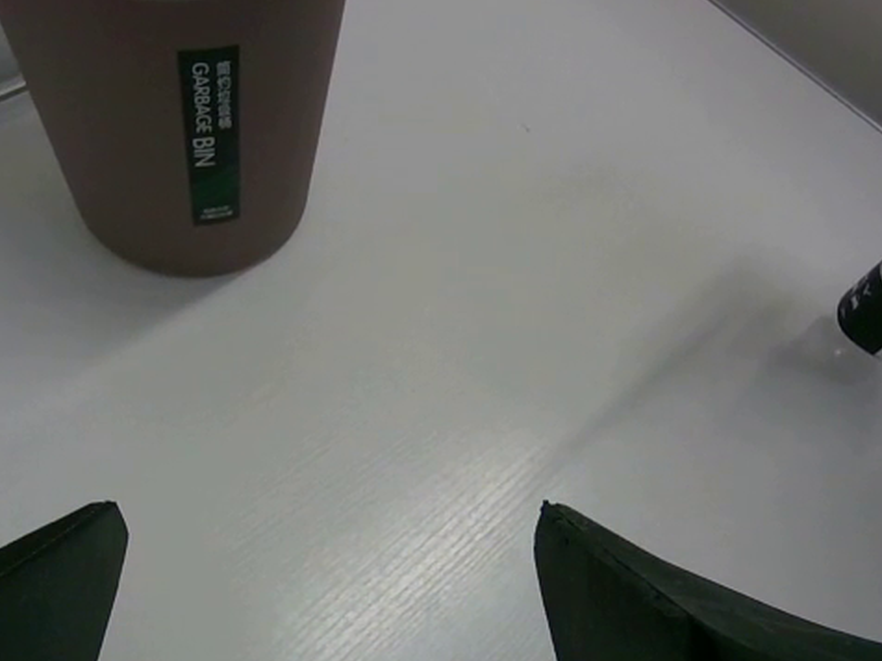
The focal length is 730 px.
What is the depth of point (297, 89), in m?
0.377
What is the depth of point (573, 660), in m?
0.124
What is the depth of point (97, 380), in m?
0.433
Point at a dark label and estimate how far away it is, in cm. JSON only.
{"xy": [210, 76], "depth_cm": 33.2}
